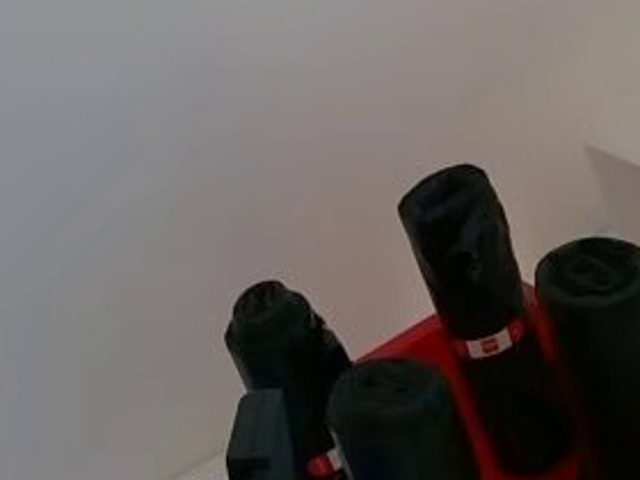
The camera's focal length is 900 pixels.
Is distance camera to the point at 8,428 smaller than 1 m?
Yes
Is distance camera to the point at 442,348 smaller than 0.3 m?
No
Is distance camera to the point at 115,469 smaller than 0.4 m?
No
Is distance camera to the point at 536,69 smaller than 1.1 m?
Yes
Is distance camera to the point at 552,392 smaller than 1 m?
Yes
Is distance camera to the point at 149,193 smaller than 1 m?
Yes
